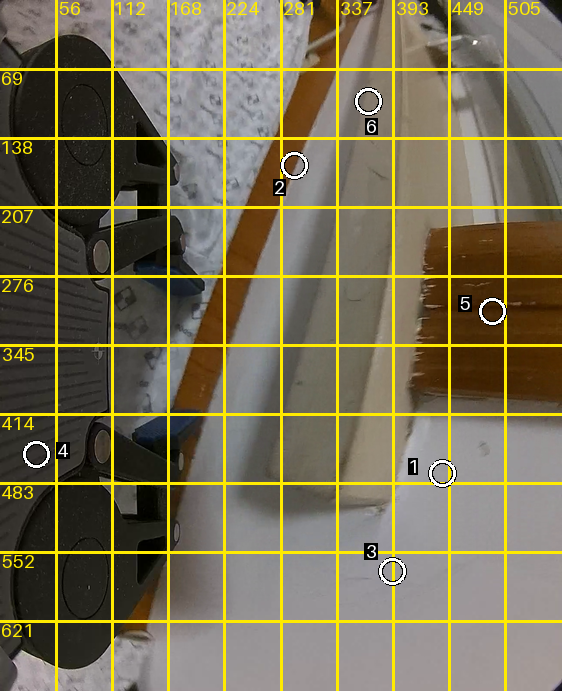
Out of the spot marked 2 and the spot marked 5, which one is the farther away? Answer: spot marked 2
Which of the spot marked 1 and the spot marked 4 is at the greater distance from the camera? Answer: spot marked 1
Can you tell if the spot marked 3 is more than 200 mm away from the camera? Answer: Nope
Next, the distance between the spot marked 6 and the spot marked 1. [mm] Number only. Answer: 191
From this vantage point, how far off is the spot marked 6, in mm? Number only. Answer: 139
